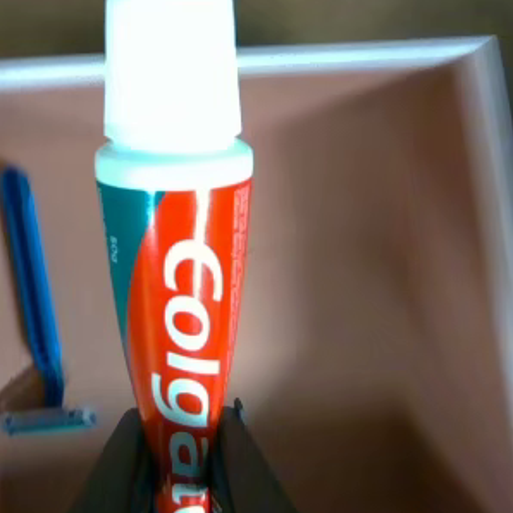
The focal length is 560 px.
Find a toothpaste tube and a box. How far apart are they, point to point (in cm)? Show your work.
Toothpaste tube: at (176, 160), depth: about 7.0 cm
Box: at (389, 384), depth: about 27.0 cm
Offset across the image: about 12.8 cm
Depth offset = 27.0 - 7.0 = 20.0 cm
Distance = sqrt(offset across the image^2 + depth offset^2) = sqrt(12.8^2 + 20.0^2) = 23.7 cm
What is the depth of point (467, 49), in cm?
19.0
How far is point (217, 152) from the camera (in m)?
0.072
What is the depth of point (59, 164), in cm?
25.6
